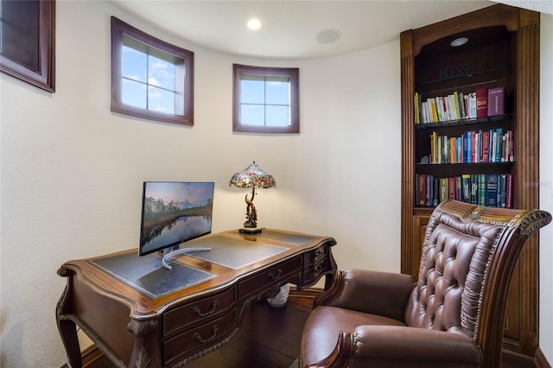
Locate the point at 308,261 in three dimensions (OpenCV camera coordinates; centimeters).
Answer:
(22, 55, 178)

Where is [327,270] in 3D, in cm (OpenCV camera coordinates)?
(41, 70, 202)

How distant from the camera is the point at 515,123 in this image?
6.06ft

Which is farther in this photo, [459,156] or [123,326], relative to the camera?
[459,156]

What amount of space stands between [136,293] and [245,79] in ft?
7.45

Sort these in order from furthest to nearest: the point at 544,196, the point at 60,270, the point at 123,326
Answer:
the point at 544,196 > the point at 60,270 > the point at 123,326

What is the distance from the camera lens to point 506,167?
2061mm

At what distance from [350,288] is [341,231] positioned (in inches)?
43.7

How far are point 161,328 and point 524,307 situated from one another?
7.57 ft

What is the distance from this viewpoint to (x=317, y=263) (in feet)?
6.20

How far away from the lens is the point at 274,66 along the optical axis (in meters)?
2.63

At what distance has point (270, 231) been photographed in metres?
2.32

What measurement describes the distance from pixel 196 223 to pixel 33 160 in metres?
0.92

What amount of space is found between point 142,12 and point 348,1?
4.97 ft

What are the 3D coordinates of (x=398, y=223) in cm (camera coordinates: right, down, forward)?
(111, 36, 228)

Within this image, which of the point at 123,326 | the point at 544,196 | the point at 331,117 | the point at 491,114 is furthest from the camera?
the point at 331,117

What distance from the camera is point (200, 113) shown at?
7.63ft

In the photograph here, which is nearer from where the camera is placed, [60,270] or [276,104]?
[60,270]

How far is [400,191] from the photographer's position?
2270 millimetres

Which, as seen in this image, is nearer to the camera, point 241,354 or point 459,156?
point 241,354

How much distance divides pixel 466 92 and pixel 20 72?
3097 millimetres

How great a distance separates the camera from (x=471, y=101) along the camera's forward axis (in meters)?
2.04

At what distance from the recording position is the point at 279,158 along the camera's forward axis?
8.69ft
